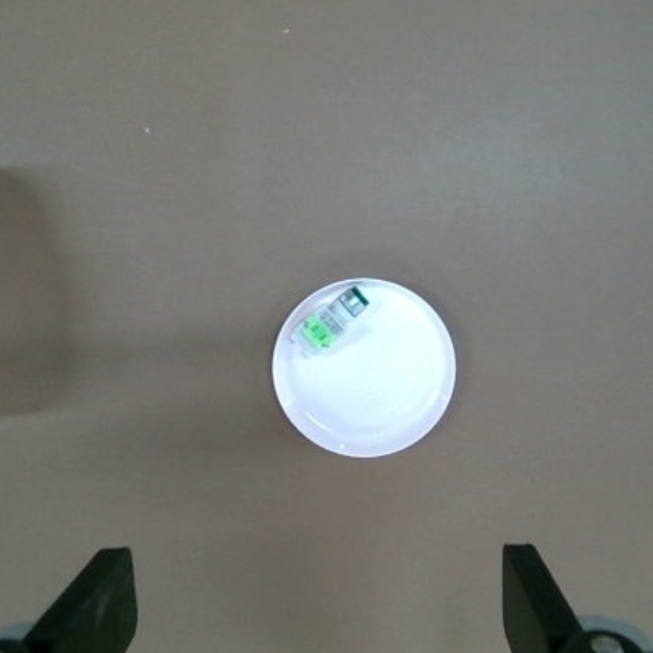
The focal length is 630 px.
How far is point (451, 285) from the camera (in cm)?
63.6
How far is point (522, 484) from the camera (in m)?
0.666
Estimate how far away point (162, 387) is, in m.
0.661
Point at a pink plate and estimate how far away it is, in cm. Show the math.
Position in the image: (362, 370)
Edge pixels: (272, 367), (456, 367)
Size in the image = 456 - 272 = 184 px
True size ≈ 18.7 cm
Depth = focal length * true size / size in the image = 630 * 18.7 / 184 = 64.0 cm
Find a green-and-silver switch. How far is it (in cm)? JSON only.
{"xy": [328, 322], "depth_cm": 61.7}
